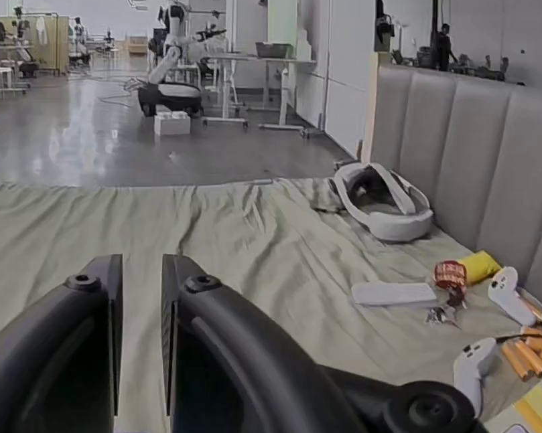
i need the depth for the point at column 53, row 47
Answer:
5.42 meters
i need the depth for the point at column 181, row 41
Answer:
3.62 meters
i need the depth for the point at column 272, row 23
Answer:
4.03 meters
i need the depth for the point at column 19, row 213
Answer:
0.73 meters
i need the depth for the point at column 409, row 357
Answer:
0.54 meters
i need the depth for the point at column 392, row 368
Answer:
0.52 meters
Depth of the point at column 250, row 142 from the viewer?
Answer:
3.42 meters
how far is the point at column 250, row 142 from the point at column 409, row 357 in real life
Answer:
3.04 meters
